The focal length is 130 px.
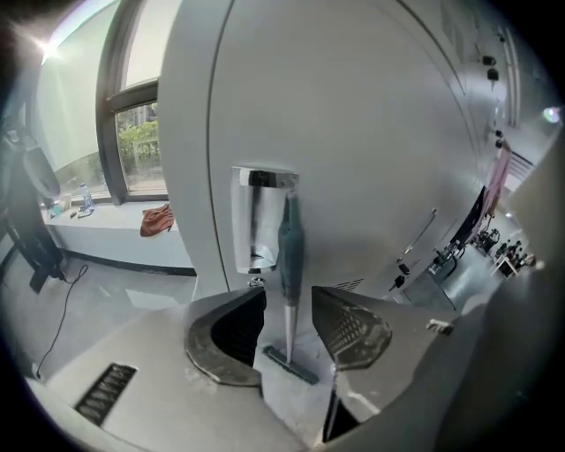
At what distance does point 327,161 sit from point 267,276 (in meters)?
0.129

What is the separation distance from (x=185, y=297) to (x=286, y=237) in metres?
1.022

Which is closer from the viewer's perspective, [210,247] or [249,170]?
[249,170]

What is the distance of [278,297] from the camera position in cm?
15.3

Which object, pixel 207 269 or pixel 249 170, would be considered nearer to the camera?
pixel 249 170

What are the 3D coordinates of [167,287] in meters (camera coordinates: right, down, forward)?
(-0.767, 0.403, 0.654)

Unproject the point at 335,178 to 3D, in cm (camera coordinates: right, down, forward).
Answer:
(3.9, -3.7, 9.8)

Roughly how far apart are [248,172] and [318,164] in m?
0.049

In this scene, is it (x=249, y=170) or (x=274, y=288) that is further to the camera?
(x=274, y=288)

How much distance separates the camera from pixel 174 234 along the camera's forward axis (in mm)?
665

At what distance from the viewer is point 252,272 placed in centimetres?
13.1

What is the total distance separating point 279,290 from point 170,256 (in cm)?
75.1

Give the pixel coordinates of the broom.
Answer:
(290, 243)

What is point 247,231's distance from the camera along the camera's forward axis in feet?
0.348

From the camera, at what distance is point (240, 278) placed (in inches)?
5.45

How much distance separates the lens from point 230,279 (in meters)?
0.137

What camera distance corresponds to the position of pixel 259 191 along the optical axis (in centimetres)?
9.0

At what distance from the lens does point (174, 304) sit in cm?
65.6
